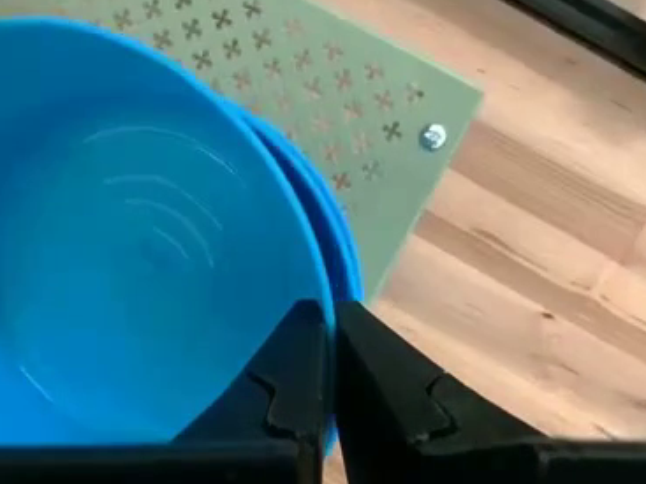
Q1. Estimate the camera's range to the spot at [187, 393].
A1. Its depth is about 15.3 centimeters.

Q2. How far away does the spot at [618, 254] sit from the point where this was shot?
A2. Around 35.4 centimeters.

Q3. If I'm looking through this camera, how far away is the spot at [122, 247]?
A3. Close to 14.9 centimeters.

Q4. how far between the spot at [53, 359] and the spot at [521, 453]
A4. About 14.4 centimeters apart.

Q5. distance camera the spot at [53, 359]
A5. Somewhere near 15.3 centimeters.

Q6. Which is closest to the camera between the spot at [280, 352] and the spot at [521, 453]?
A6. The spot at [521, 453] is closer to the camera.

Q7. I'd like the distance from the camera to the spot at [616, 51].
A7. Close to 33.2 centimeters.

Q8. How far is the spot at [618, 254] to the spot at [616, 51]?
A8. It's about 11.7 centimeters.

